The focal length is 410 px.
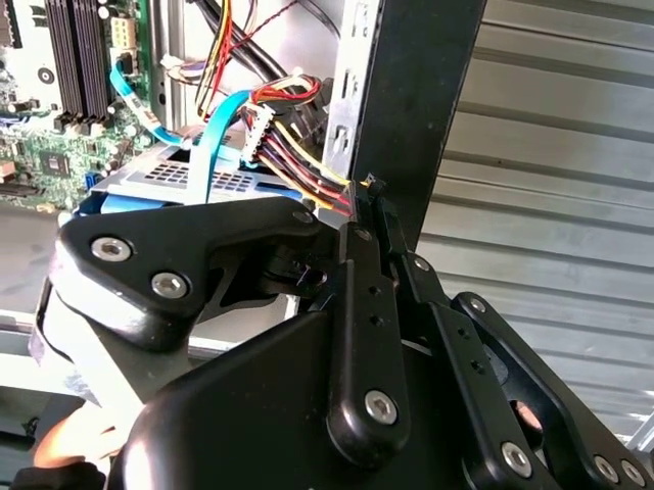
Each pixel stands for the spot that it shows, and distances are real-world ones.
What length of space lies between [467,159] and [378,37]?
22.9 cm

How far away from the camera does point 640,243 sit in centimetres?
38.3

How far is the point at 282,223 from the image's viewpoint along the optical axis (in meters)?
0.109

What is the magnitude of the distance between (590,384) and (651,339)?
0.277 ft

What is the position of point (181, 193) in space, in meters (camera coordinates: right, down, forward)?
(-0.076, -0.026, 0.213)

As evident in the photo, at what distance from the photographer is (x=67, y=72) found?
1.000ft

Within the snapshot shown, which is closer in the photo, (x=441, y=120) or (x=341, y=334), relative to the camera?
(x=341, y=334)

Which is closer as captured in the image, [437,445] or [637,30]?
[437,445]

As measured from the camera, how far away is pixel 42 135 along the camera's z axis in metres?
0.336

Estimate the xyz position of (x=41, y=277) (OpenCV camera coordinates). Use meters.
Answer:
(-0.206, 0.025, 0.291)

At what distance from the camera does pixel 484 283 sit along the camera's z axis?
16.20 inches

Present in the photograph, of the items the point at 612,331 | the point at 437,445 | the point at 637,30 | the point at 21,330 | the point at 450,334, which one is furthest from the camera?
the point at 612,331

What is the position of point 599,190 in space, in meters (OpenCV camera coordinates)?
(0.245, -0.047, 0.359)

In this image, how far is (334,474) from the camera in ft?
0.196

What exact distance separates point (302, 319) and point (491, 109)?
1.011 feet

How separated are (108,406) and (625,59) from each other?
39.6 cm

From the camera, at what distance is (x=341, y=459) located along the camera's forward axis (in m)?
0.062

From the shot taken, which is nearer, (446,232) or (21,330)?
(21,330)

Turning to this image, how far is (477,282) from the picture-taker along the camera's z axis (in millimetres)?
411

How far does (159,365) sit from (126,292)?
0.014 m

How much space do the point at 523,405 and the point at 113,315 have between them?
95 millimetres

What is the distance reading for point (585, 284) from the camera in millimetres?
408

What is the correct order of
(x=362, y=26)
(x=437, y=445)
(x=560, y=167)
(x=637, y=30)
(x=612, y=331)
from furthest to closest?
(x=612, y=331), (x=560, y=167), (x=637, y=30), (x=362, y=26), (x=437, y=445)
